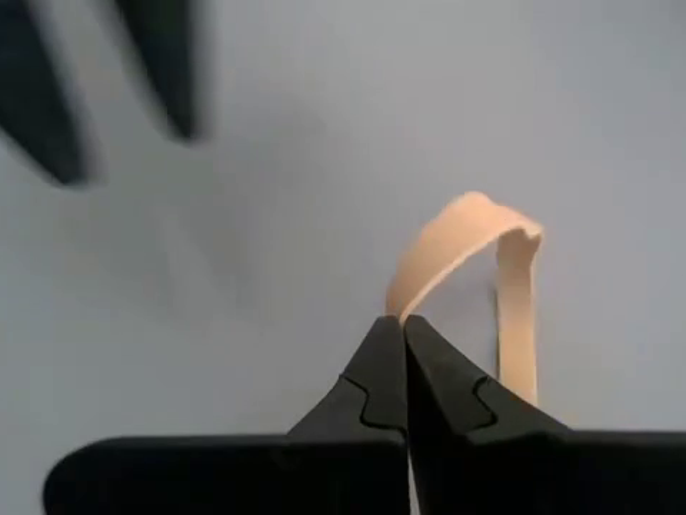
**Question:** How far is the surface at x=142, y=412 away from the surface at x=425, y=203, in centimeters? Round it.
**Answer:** 17 centimeters.

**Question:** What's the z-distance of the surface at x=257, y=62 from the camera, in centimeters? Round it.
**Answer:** 25 centimeters.

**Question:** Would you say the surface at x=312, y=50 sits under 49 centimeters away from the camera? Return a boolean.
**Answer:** True

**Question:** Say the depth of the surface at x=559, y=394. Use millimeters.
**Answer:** 202 millimeters.

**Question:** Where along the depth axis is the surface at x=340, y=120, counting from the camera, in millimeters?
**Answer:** 239 millimeters.

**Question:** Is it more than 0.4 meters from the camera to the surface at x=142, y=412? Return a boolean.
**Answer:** False

